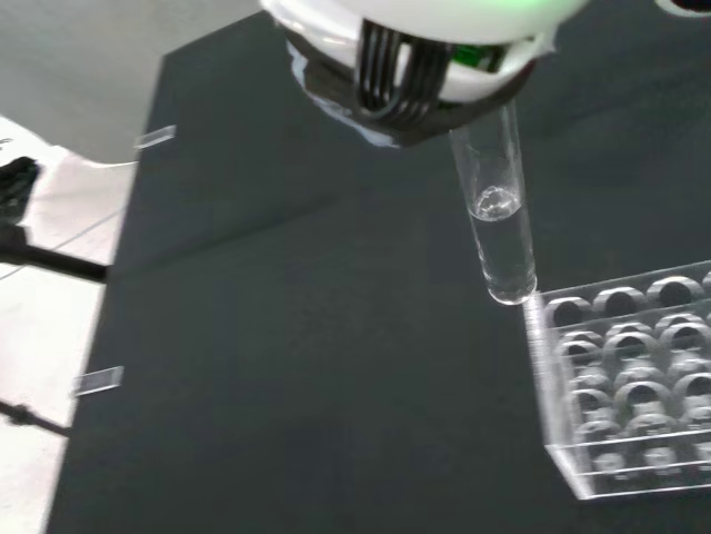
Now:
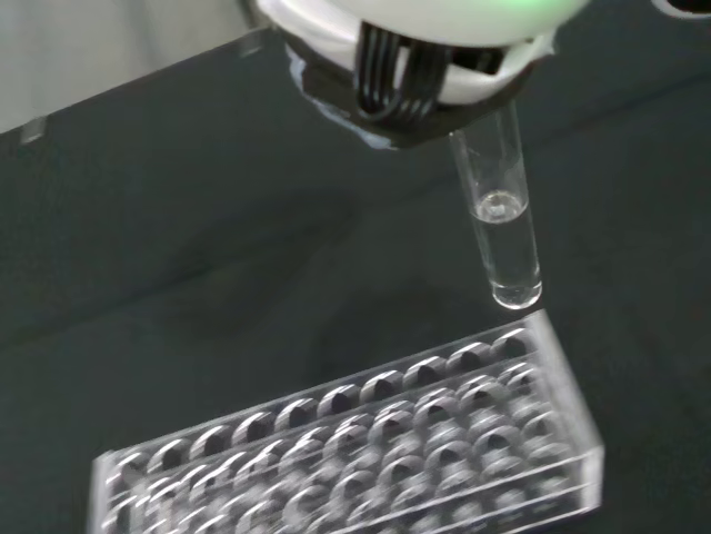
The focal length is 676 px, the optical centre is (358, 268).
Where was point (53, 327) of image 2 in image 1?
[398, 178]
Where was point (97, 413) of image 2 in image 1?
[458, 265]
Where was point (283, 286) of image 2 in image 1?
[677, 140]
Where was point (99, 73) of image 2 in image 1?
out of view
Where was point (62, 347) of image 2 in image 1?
[410, 198]
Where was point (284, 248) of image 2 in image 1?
[673, 98]
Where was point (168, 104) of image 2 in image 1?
out of view
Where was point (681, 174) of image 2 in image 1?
out of view
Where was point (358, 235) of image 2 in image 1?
out of view
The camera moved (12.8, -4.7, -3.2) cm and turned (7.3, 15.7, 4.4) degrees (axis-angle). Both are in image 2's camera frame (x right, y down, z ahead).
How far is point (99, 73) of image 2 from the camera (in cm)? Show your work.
Same point in image 1: out of view, so can't triangulate
Depth ≈ 103.4 cm
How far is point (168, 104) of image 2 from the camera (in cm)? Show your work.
Same point in image 1: out of view, so can't triangulate
Depth ≈ 71.3 cm
